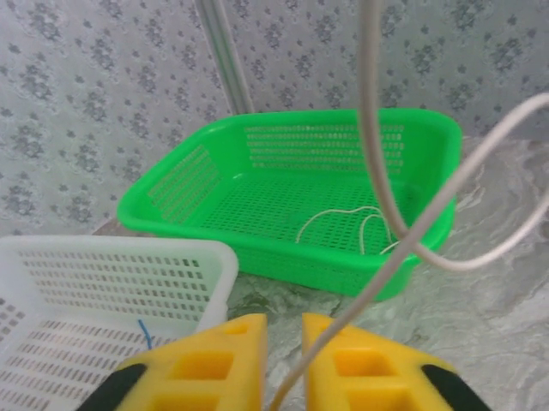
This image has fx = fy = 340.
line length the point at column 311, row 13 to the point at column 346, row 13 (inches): 2.6
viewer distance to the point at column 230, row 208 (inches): 20.0
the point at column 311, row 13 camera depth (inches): 23.8
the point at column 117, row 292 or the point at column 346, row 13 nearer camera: point at column 117, row 292
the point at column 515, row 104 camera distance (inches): 20.6
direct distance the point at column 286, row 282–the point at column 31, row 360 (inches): 11.7
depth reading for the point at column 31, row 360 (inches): 14.5
